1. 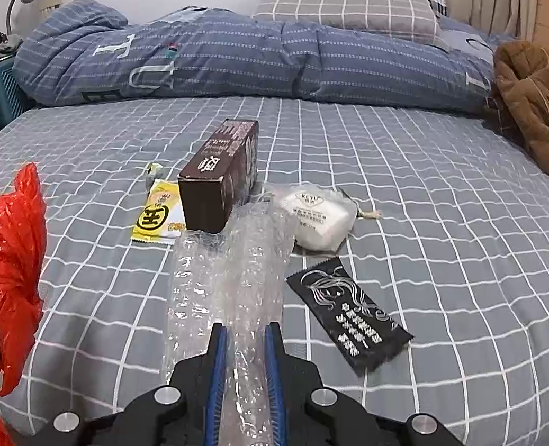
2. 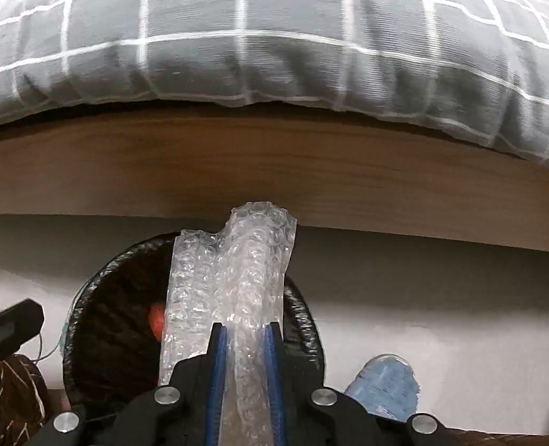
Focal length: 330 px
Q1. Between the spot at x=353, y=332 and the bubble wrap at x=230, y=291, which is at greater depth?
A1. The spot at x=353, y=332 lies farther out.

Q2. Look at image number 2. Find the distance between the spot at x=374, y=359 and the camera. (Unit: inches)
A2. Roughly 19.9in.

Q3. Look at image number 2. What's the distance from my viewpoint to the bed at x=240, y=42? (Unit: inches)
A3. Somewhere near 5.2in.

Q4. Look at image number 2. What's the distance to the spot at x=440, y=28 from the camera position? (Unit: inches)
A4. Maybe 4.9in.

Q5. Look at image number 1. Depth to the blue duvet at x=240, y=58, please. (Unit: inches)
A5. Its depth is about 30.9in.

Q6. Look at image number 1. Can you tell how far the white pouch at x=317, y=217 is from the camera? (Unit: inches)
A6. Somewhere near 13.3in.

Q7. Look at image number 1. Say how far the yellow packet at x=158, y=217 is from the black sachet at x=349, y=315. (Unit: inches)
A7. ~9.6in

